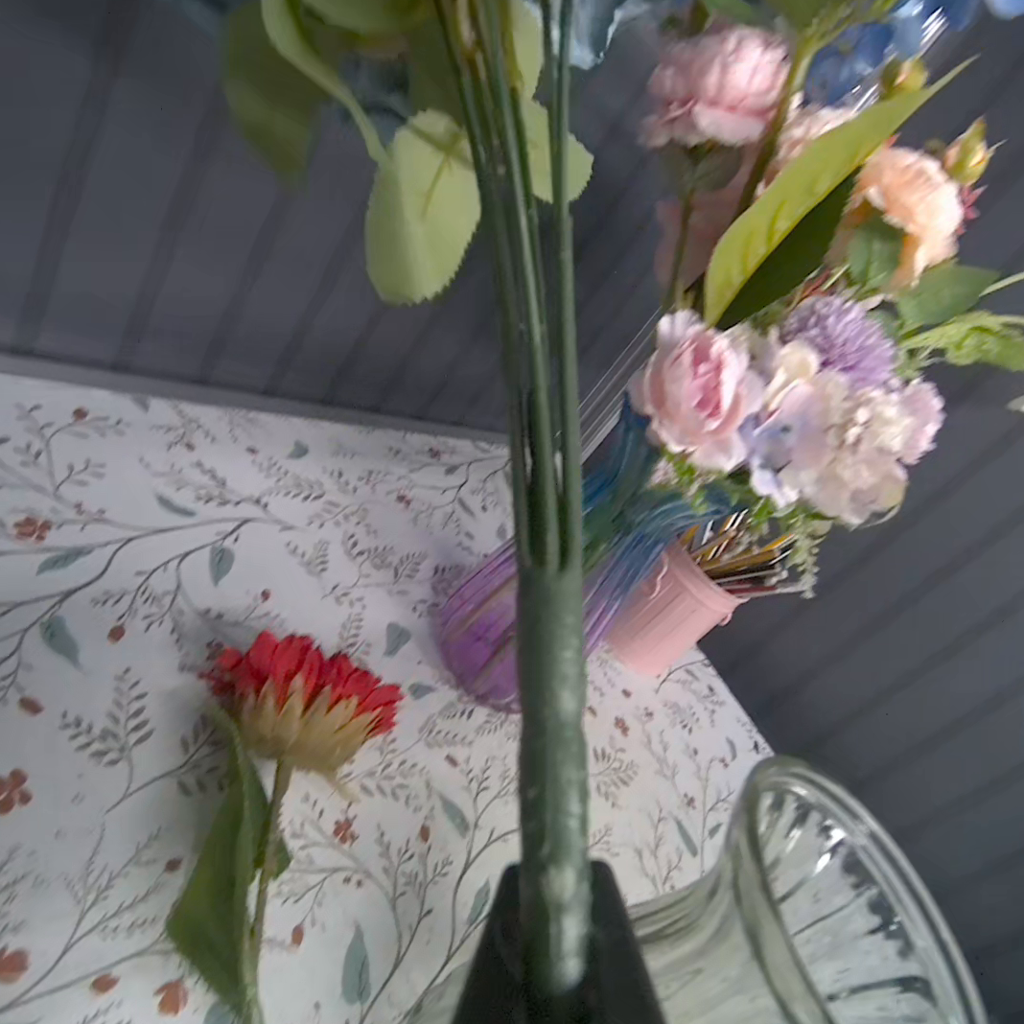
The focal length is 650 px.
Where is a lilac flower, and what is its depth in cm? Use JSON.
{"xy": [829, 320], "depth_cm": 31.7}
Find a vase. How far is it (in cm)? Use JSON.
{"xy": [778, 995], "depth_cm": 15.6}
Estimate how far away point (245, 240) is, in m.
0.44
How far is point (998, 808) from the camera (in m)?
0.62
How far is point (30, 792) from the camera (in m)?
0.26
